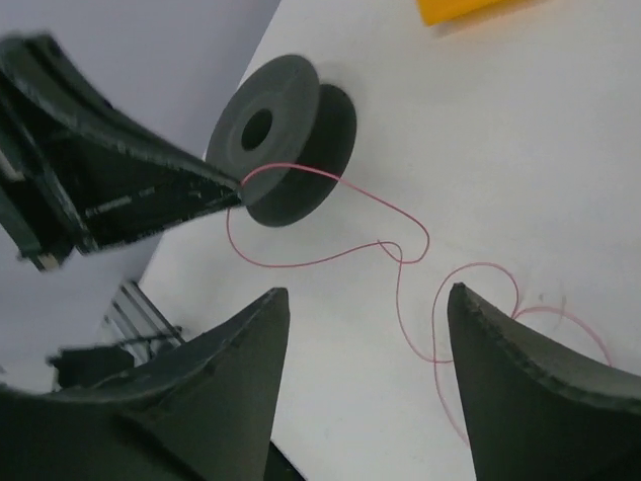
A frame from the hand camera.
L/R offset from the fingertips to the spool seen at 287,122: Left by 8.8 cm
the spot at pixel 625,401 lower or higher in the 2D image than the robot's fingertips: Lower
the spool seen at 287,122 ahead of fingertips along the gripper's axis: 32.0 cm
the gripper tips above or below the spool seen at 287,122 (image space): Below
